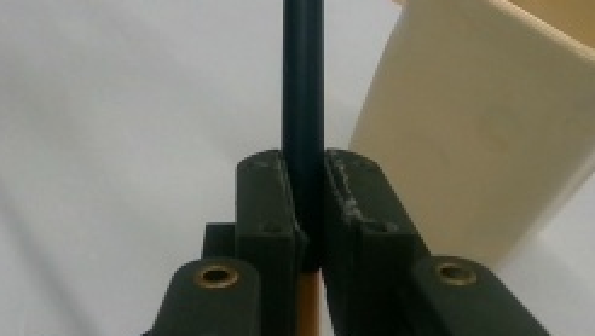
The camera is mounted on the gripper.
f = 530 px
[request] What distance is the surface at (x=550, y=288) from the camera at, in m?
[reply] Roughly 0.241 m from the viewpoint.
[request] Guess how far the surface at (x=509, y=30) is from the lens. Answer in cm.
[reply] Close to 16.7 cm.
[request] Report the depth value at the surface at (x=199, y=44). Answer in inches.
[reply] Estimated at 12.9 in.
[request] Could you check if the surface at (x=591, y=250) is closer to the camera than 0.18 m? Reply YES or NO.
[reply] NO
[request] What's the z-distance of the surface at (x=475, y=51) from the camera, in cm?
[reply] Its depth is about 17.6 cm.
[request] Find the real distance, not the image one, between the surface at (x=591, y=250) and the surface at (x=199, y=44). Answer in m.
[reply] They're about 0.245 m apart.
